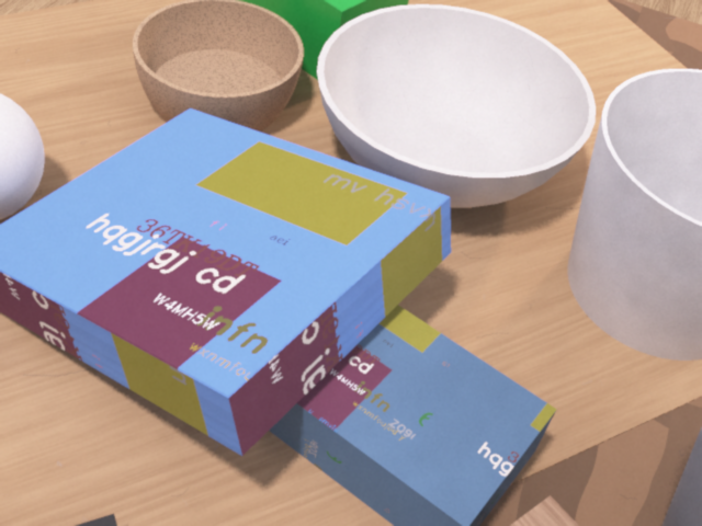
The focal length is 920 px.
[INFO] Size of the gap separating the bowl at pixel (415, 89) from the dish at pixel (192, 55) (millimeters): 15
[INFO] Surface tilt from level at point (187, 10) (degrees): 86
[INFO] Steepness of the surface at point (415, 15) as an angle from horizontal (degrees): 77
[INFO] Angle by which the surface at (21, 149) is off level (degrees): 62
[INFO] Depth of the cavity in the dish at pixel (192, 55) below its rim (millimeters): 26
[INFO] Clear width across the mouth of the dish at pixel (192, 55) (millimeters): 78
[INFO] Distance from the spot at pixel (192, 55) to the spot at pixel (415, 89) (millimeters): 119
